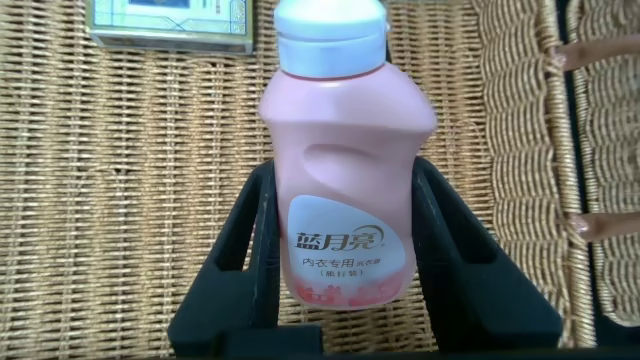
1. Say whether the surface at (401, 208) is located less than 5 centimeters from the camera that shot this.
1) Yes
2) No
2)
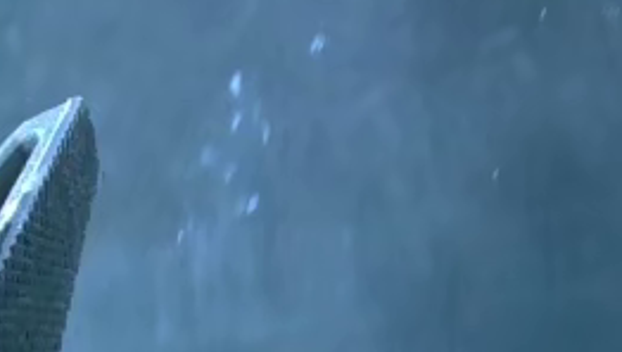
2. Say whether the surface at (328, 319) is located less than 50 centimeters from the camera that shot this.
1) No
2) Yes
2)
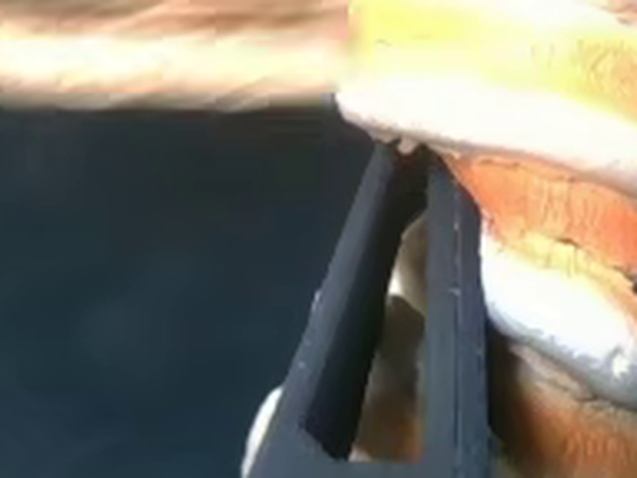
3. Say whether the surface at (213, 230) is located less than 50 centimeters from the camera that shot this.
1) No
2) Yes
2)
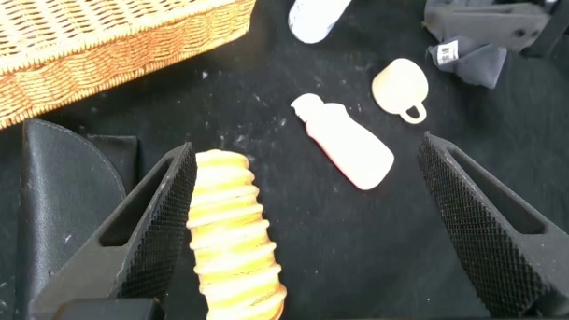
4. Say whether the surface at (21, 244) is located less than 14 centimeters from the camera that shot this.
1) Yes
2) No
2)
